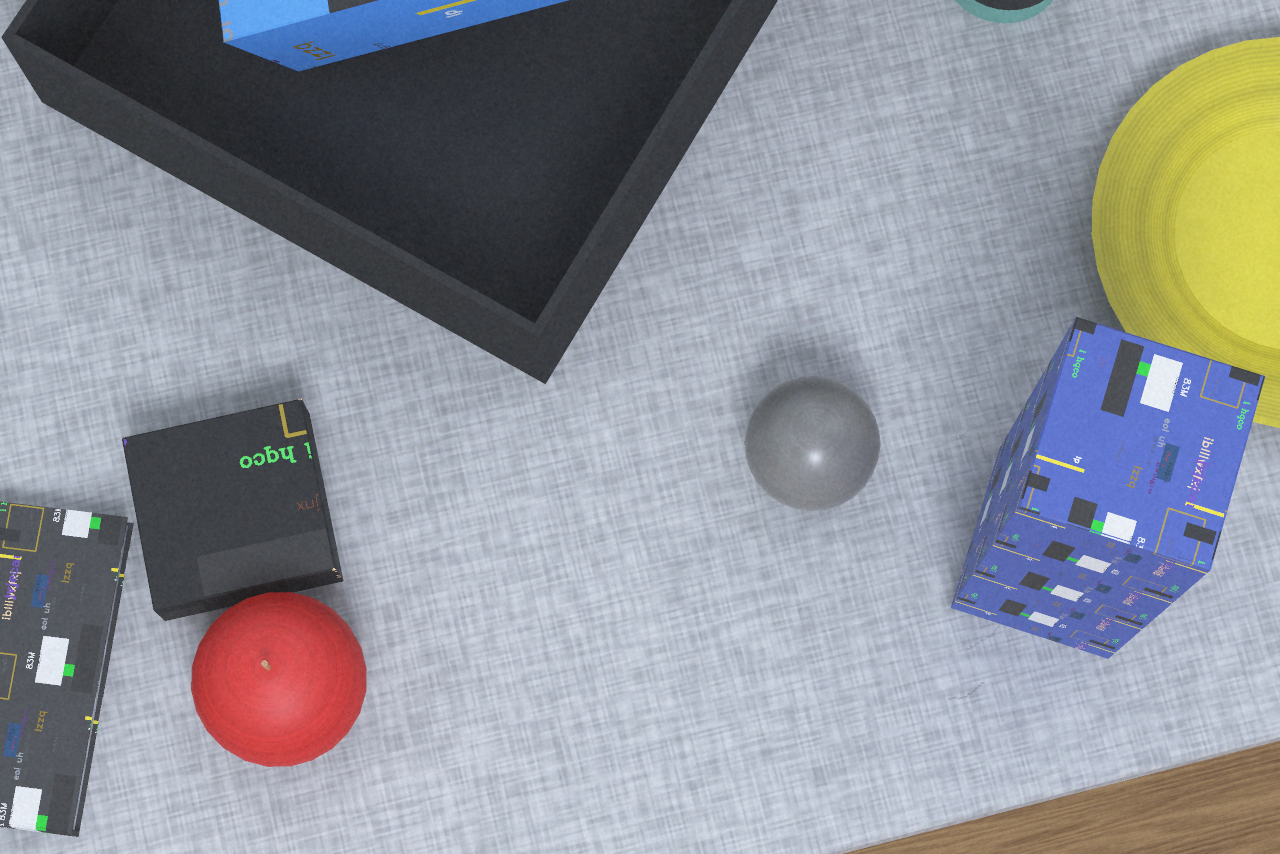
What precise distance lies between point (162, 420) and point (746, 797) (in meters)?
0.298

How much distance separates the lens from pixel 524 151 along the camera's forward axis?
113.8 centimetres

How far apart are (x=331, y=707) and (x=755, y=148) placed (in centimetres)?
31.4

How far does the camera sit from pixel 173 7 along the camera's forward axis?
1.154 meters

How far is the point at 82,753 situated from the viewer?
106.4 centimetres

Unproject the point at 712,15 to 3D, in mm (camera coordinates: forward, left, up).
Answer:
(1153, -32, 184)

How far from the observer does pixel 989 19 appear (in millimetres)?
1153

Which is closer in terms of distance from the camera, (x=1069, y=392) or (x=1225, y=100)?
(x=1069, y=392)

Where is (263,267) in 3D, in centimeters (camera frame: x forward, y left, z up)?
(112.8, 16.5, 7.0)

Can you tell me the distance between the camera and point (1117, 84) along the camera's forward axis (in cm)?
114.8

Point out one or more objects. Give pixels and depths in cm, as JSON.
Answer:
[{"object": "ball", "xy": [812, 443], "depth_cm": 105.1}]

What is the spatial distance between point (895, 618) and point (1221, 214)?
9.09 inches

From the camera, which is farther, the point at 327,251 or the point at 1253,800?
the point at 1253,800

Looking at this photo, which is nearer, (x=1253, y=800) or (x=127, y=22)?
(x=127, y=22)

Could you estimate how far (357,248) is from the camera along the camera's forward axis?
1.073 m

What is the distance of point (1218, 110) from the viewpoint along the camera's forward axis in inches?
44.65

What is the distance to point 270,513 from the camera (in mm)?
1073

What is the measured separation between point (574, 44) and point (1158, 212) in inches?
10.56
